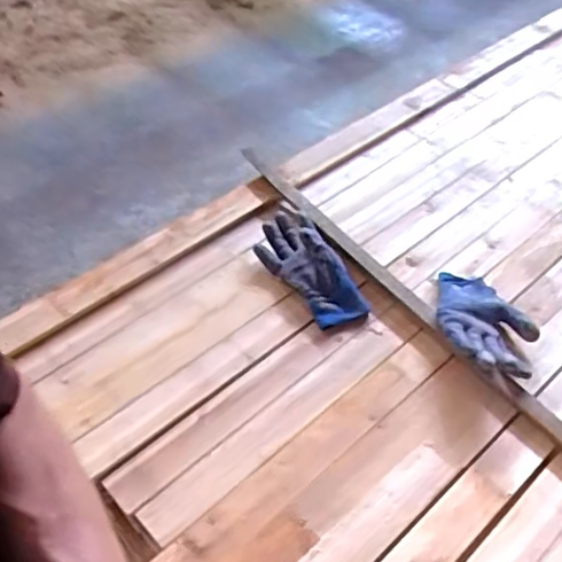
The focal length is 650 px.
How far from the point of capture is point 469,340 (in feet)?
2.944

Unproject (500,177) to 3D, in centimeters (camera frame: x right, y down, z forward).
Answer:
(40.7, -19.3, 119.1)

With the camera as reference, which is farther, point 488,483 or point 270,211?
point 270,211

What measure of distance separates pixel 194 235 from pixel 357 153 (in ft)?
1.134

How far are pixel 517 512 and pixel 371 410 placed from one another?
0.214m

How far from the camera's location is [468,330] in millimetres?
904

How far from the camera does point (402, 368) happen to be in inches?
35.89

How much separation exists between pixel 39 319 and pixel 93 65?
6.549 ft

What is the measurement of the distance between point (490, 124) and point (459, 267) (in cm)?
39.4

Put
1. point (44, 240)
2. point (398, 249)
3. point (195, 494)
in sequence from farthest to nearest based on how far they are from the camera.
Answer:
point (44, 240) → point (398, 249) → point (195, 494)

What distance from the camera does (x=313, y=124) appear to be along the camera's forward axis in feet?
7.260

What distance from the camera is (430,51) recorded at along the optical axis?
7.814ft

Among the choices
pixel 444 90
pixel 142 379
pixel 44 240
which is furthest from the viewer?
pixel 44 240

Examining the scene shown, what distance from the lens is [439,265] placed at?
1.046 metres

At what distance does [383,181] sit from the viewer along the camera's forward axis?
46.38 inches

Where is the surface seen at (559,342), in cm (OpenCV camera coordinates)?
(40.7, 9.0, 94.3)

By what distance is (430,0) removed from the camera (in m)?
2.231

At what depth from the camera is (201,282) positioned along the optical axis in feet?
3.313

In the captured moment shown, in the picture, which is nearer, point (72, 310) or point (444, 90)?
point (72, 310)

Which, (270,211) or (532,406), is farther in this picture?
(270,211)

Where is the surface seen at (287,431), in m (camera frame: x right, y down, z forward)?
(0.008, 0.195, 0.849)

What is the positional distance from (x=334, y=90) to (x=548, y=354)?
4.907 ft

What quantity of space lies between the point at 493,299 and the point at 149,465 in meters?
0.540
